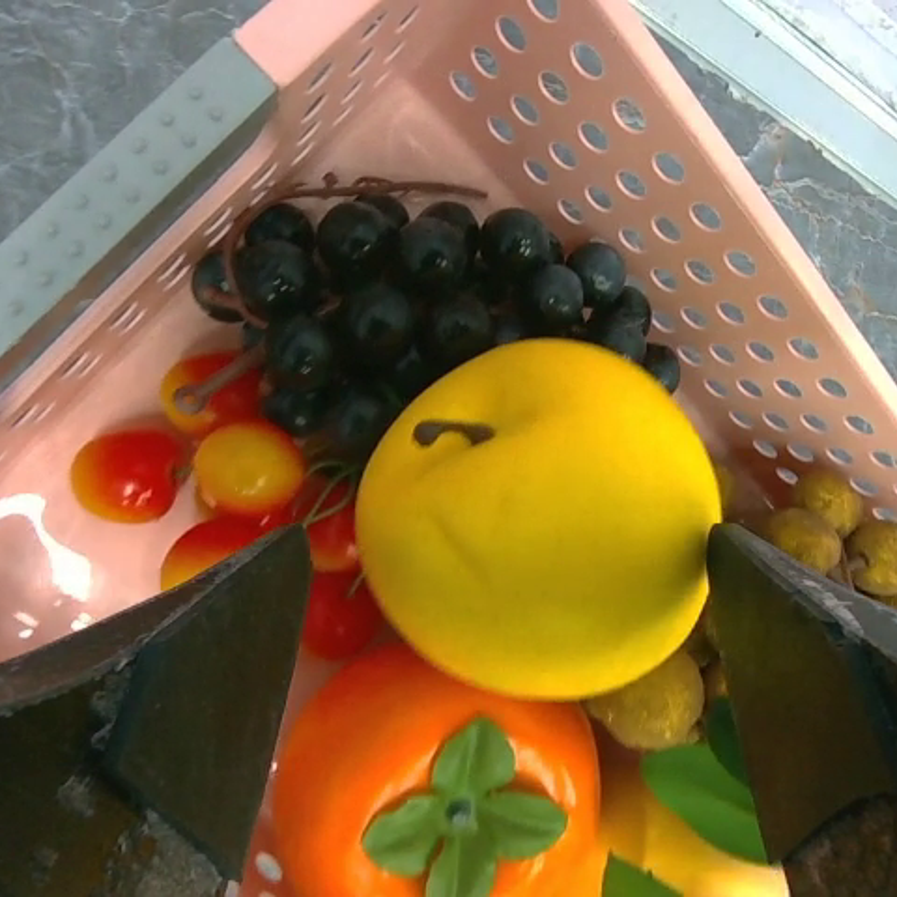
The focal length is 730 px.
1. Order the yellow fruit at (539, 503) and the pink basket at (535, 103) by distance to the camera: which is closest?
The yellow fruit.
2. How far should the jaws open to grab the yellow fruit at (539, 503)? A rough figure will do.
Around 8 cm.
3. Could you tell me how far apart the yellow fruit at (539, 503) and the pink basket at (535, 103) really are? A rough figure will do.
Around 11 cm.
